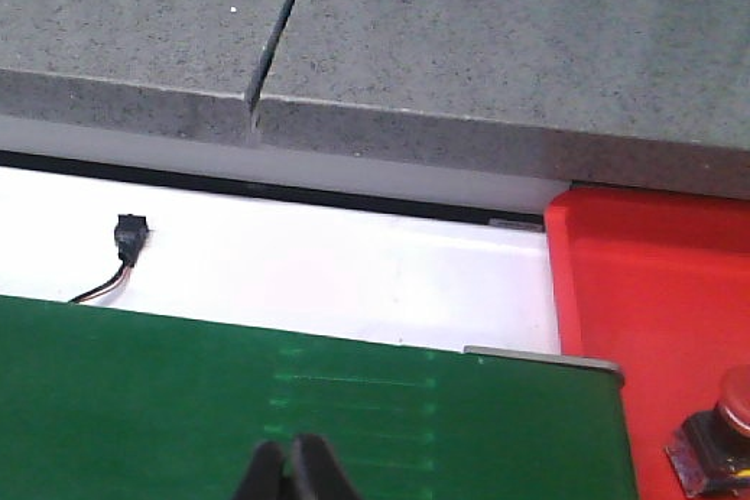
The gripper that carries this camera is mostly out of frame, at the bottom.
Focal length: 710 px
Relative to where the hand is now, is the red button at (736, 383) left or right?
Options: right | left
right
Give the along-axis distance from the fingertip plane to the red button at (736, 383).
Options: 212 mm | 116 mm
212 mm
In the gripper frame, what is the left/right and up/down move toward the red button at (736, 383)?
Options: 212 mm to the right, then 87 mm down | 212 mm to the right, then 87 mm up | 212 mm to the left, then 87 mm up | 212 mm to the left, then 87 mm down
212 mm to the right, then 87 mm down
